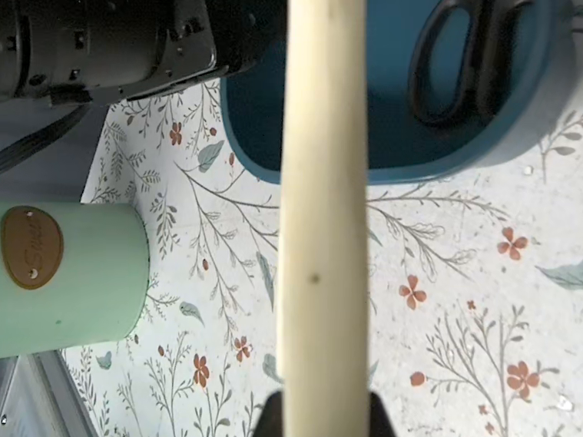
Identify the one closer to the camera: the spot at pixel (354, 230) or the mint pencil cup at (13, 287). The spot at pixel (354, 230)
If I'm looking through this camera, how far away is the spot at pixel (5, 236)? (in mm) 362 millimeters
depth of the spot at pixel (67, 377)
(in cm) 51.9 centimeters
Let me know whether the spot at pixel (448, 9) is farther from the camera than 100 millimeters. Yes
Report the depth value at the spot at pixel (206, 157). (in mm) 378 millimeters
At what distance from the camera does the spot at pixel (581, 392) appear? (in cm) 19.9 centimeters
